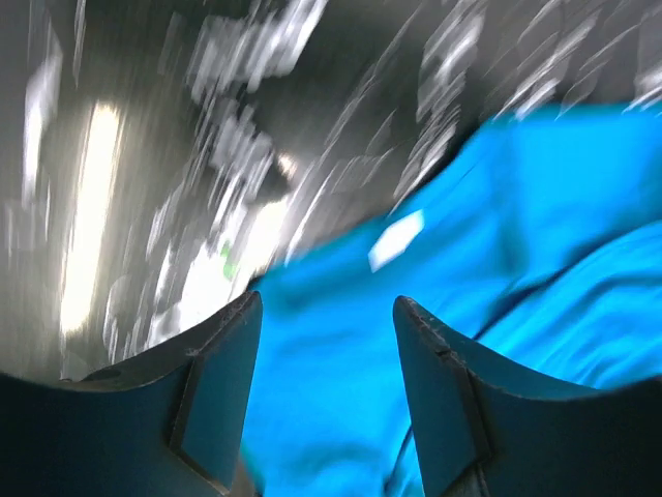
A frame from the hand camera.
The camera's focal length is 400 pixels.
Would the blurred shirt at x=357, y=321 remain out ahead of the end effector after it moves 2.4 centimetres forward? Return a boolean.
true
How far do the fingertips need to slide left or right to match up with the blurred shirt at x=357, y=321? Use centimeters.
1.8 to the right
